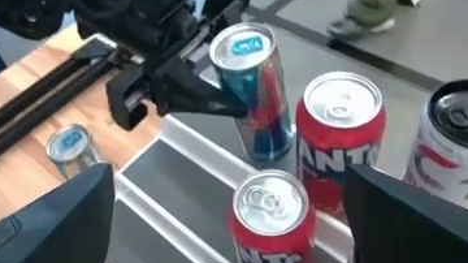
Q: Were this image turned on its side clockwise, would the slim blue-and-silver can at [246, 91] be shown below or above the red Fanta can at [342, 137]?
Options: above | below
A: above
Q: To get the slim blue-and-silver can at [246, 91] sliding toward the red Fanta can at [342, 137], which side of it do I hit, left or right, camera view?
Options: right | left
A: left
